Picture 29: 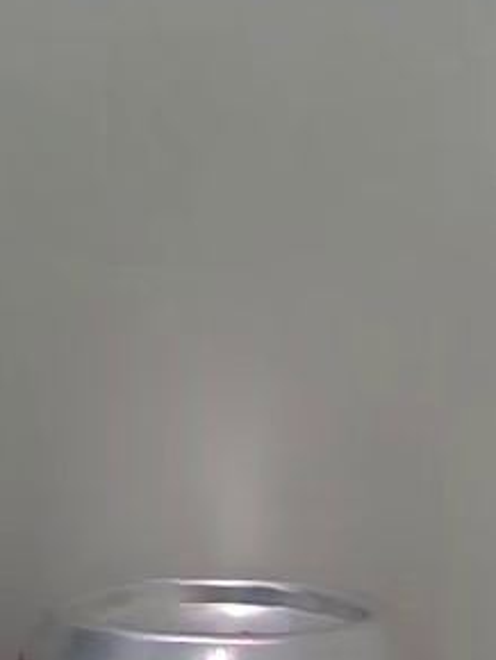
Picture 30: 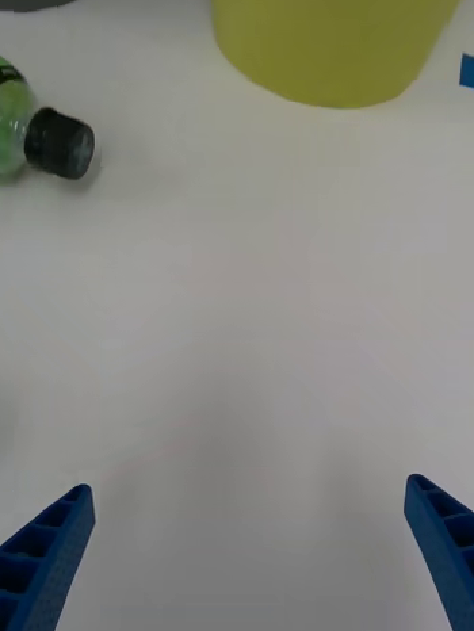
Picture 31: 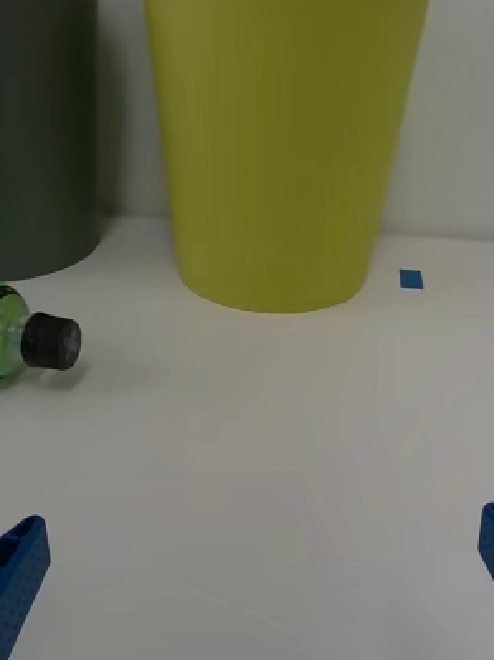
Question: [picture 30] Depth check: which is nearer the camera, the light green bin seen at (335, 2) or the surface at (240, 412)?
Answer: The surface at (240, 412)

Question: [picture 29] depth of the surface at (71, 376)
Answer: Roughly 5.7 inches

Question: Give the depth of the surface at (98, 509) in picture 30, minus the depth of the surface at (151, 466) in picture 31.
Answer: -4.4 inches

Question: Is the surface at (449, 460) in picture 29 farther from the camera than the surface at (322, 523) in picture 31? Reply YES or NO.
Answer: NO

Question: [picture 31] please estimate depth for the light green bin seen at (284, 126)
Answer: Roughly 15.9 inches

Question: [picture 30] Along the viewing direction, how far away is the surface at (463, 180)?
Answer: Roughly 13.3 inches

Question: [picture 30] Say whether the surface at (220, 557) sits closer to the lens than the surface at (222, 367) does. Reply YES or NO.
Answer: YES

